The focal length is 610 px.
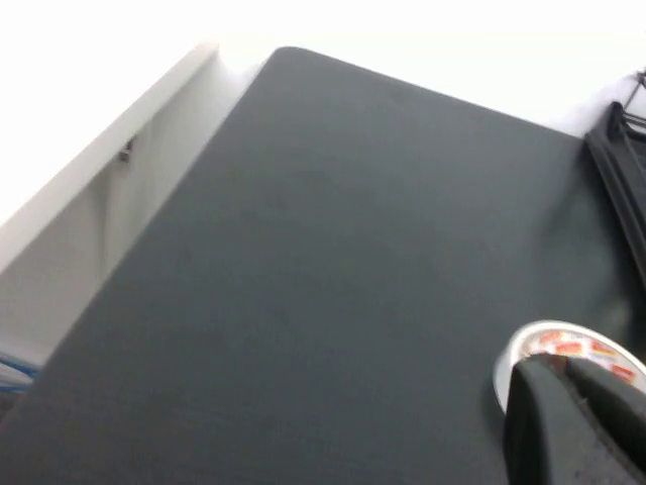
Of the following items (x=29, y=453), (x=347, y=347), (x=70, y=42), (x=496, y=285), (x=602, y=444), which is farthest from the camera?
(x=70, y=42)

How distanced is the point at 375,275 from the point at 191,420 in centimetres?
15.9

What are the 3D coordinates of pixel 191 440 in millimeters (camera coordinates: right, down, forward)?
(-55, 82, 265)

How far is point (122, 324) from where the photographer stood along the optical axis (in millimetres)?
305

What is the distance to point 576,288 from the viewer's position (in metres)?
0.43

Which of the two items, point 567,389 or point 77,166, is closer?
point 567,389

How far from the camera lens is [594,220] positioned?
519 mm

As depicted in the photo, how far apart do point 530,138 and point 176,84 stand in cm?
36.4

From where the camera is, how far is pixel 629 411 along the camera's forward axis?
0.09 meters

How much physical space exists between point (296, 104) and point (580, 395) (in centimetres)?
48.7

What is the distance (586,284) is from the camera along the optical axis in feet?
1.44

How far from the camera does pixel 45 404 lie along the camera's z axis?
0.26 metres

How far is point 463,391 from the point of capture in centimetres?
32.6

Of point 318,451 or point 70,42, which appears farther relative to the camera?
point 70,42

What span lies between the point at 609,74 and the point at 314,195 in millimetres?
376

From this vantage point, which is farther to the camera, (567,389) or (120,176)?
(120,176)

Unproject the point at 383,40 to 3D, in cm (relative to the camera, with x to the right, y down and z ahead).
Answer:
(6.7, -22.0, 64.1)

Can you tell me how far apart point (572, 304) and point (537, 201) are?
0.13 m

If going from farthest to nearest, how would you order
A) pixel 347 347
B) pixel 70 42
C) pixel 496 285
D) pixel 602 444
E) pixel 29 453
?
pixel 70 42, pixel 496 285, pixel 347 347, pixel 29 453, pixel 602 444

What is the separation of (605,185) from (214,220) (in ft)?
1.27

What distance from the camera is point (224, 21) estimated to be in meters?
0.66

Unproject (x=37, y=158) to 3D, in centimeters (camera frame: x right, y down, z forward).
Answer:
(-20.3, -6.7, 44.4)

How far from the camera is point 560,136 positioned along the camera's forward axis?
25.54 inches
